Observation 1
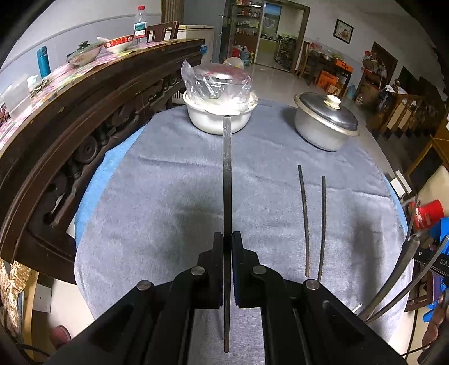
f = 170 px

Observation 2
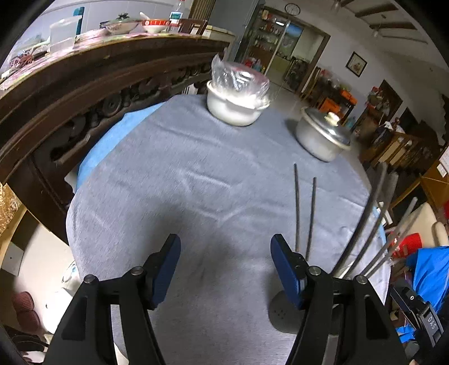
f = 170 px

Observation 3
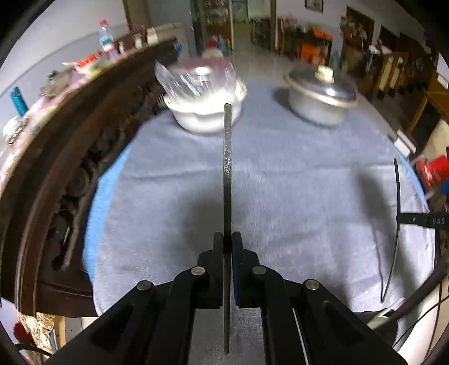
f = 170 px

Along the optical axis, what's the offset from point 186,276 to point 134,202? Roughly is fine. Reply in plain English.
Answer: Point 134,202 sits deeper in the scene than point 186,276, by 206 mm.
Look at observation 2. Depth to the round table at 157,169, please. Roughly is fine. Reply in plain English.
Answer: The distance between the lens and the round table at 157,169 is 286 mm.
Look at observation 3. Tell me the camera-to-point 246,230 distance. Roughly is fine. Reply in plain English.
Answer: The distance between the lens and point 246,230 is 248 mm.
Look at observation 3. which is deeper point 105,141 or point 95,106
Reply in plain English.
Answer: Out of point 105,141 and point 95,106, the one further from the camera is point 105,141.
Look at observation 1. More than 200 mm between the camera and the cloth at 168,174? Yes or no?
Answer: yes
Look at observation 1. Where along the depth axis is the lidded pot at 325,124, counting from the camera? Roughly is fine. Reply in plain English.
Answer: Relative to the camera, the lidded pot at 325,124 sits at a depth of 338 mm.
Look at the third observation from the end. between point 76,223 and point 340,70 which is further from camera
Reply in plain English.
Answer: Seen from the camera, of point 76,223 and point 340,70 the further one is point 340,70.
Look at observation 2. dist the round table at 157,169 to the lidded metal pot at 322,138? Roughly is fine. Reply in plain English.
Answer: The actual distance between the round table at 157,169 and the lidded metal pot at 322,138 is close to 442 mm.
